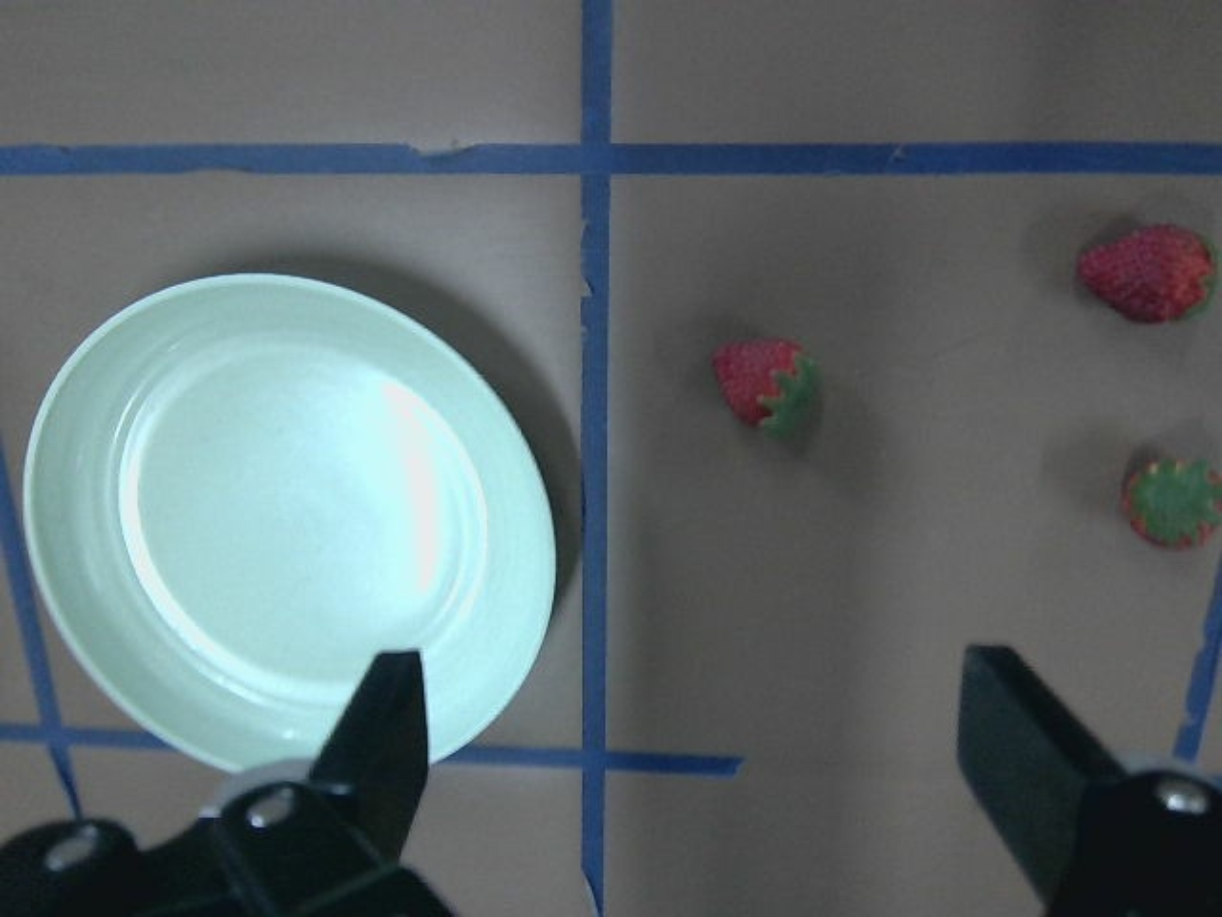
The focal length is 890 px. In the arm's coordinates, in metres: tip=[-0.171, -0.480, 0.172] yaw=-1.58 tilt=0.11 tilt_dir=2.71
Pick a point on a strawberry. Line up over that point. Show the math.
Strawberry: pixel (1156, 272)
Going straight down, the gripper lands at: (688, 418)
Gap right in the picture ≈ 0.144 m
Gap up in the picture ≈ 0.053 m
Picture right, in the arm's axes = (cos(yaw), sin(yaw)) = (cos(-1.58), sin(-1.58)) = (-0.009, -1.000)
Picture up, in the arm's axes = (-sin(yaw), cos(yaw)) = (1.000, -0.009)
Move = gap right * picture right + gap up * picture up = 0.144 * (-0.009, -1.000) + 0.053 * (1.000, -0.009) = (0.052, -0.144) m
Goal = tip + move = (-0.171, -0.480) + (0.052, -0.144) = (-0.119, -0.624) m
Distance to move = sqrt(0.052^2 + (-0.144)^2) = 0.153 m
Lined up before moving (within 0.02 m)? 0.153 >= 0.02, so no
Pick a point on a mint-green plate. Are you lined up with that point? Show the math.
Mint-green plate: pixel (281, 488)
Going straight down, the gripper lands at: (688, 418)
Gap right in the picture ≈ -0.153 m
Gap up in the picture ≈ -0.024 m
Picture right, in the arm's axes = (cos(yaw), sin(yaw)) = (cos(-1.58), sin(-1.58)) = (-0.009, -1.000)
Picture up, in the arm's axes = (-sin(yaw), cos(yaw)) = (1.000, -0.009)
Move = gap right * picture right + gap up * picture up = -0.153 * (-0.009, -1.000) + (-0.024) * (1.000, -0.009) = (-0.023, 0.153) m
Goal = tip + move = (-0.171, -0.480) + (-0.023, 0.153) = (-0.194, -0.327) m
Distance to move = sqrt((-0.023)^2 + 0.153^2) = 0.155 m
Lined up (within 0.02 m)? 0.155 >= 0.02, so no
